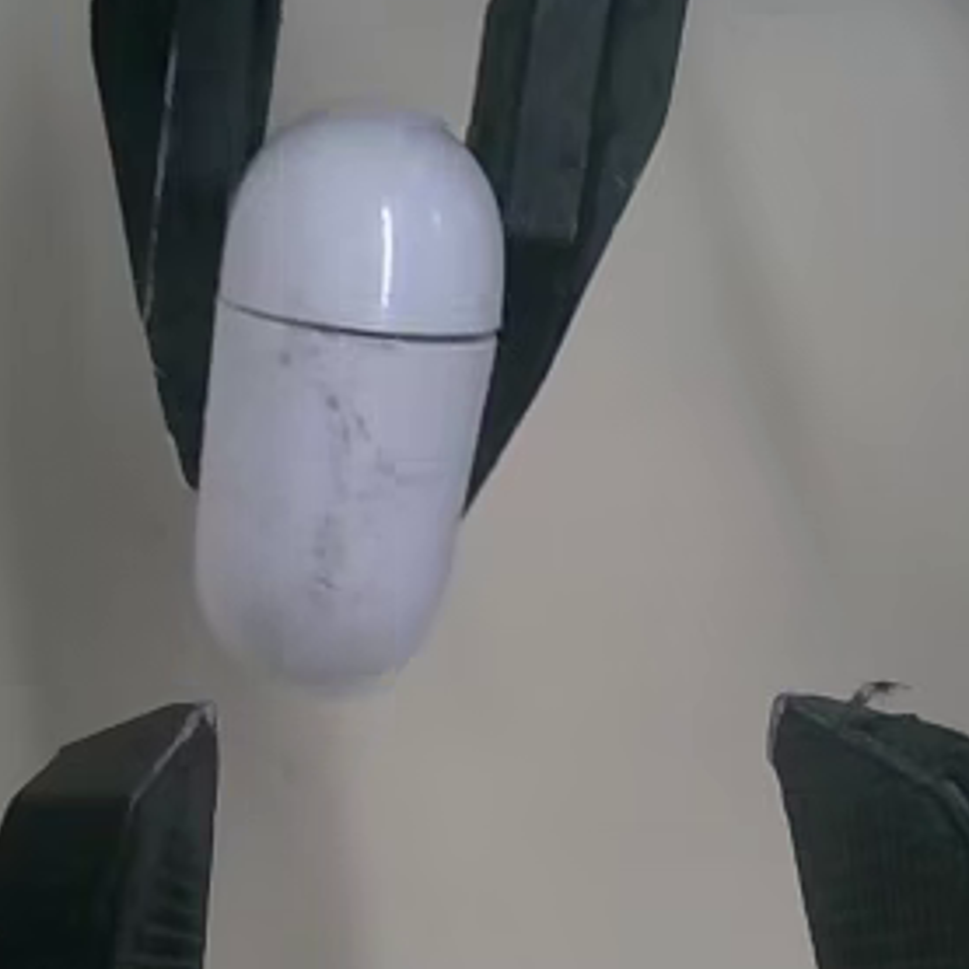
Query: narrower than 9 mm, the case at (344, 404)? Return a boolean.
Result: False
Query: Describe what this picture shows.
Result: A scuffed, pale, rounded case with a seam near its top is held between two dark jaws, with two more dark fingers at the bottom edge and a plain surface behind.
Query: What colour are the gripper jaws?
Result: Black
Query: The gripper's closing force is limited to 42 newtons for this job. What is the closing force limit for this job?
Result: The closing force limit is 42 newtons.
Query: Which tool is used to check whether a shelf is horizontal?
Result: A spirit level
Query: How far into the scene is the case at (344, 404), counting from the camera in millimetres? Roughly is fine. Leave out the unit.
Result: 96
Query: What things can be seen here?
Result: A rounded pale case, dark gripper jaws, a plain surface
